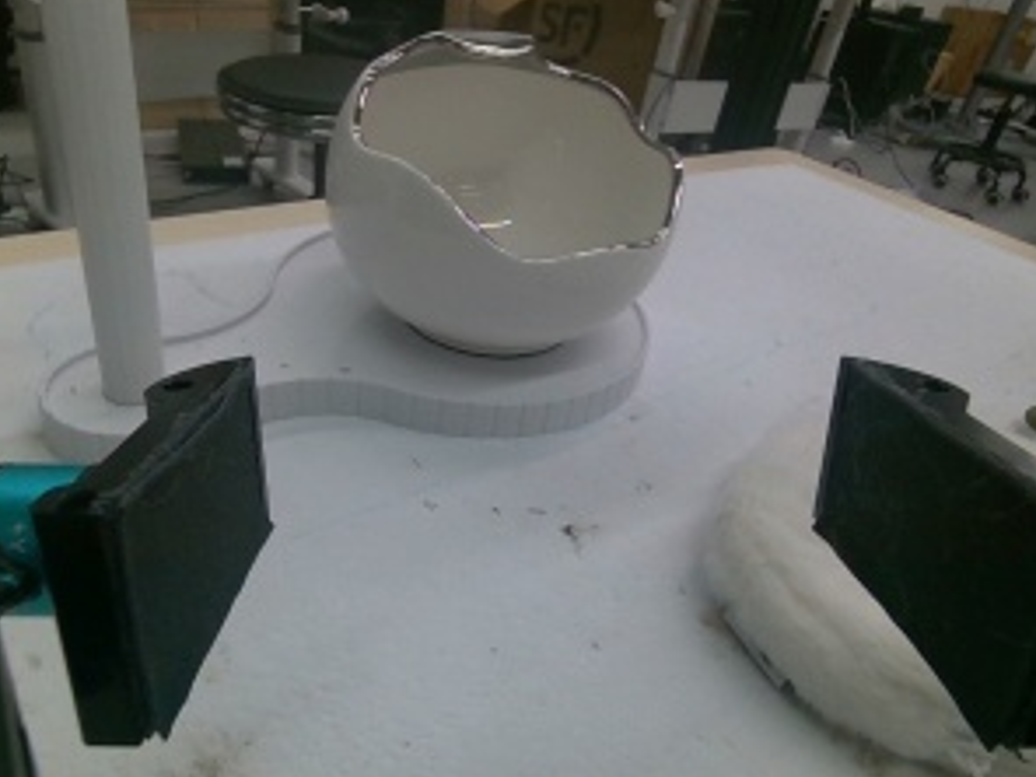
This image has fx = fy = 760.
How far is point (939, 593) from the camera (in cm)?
8.3
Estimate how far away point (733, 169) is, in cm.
63.5
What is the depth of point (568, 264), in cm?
25.3
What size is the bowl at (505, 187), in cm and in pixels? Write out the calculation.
Physical span ≈ 12.5 cm
Opposite edges: (341, 109), (645, 283)
Apparent span = √((645 − 341)² + (283 − 109)²) = 350 px
